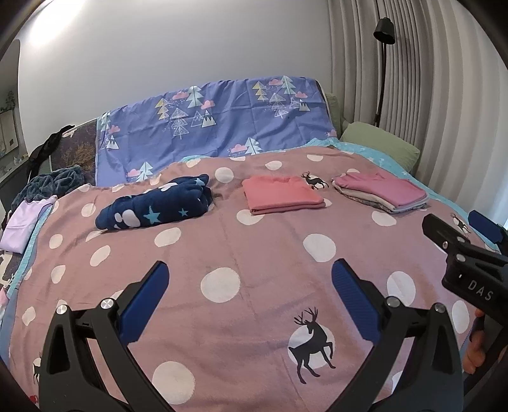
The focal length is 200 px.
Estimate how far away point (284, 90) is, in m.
1.08
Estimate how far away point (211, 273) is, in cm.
33.7
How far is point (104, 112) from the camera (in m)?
0.87
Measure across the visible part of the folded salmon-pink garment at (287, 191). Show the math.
Physical size ≈ 19.4 cm
Opposite edges: (245, 196), (312, 189)
Apparent size = √((312 - 245)² + (196 - 189)²) = 67 px
